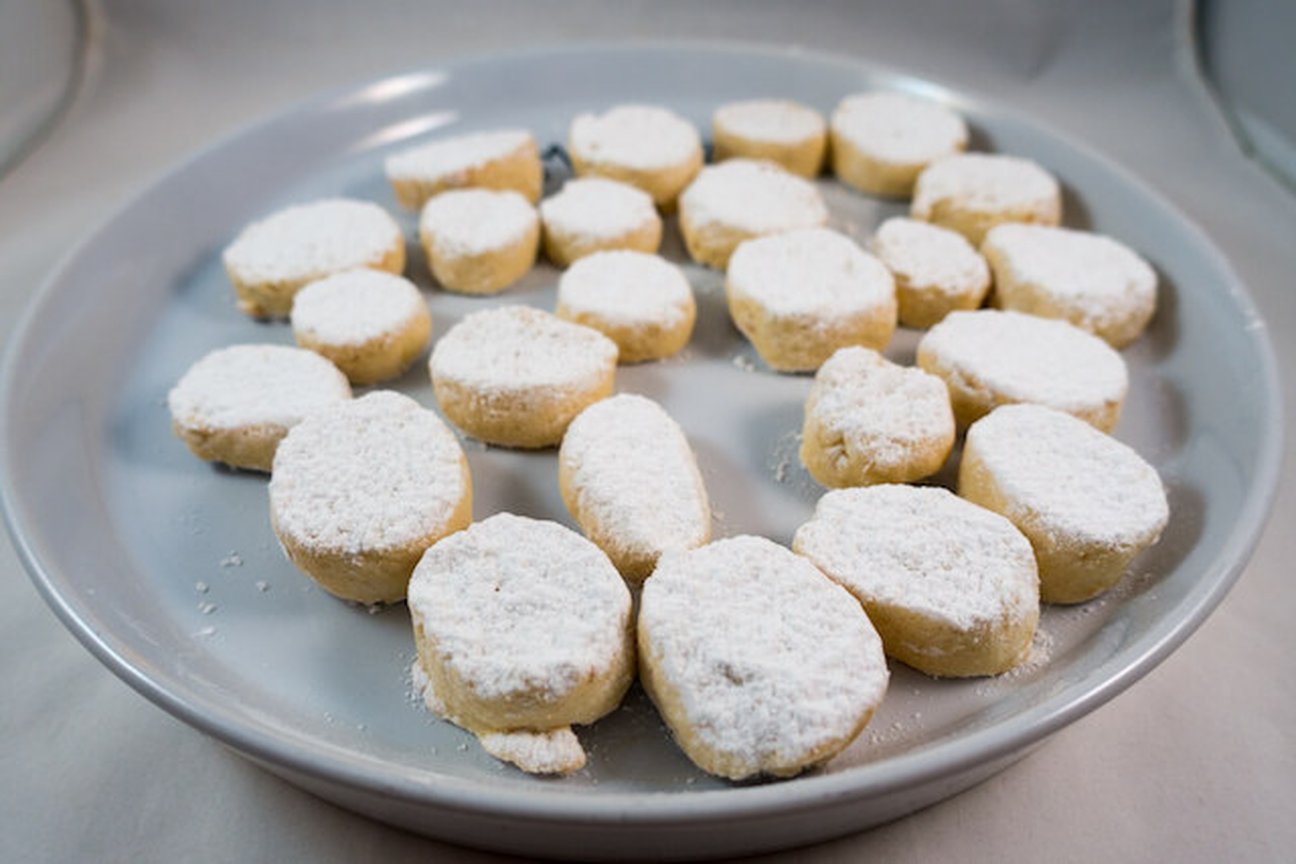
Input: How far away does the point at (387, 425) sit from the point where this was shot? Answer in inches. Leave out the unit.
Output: 11.4
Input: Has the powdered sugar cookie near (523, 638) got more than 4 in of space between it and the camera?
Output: Yes.
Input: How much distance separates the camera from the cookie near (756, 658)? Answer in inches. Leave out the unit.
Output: 9.6
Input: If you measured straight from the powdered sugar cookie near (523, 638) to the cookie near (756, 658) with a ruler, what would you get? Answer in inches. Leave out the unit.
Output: 1.5
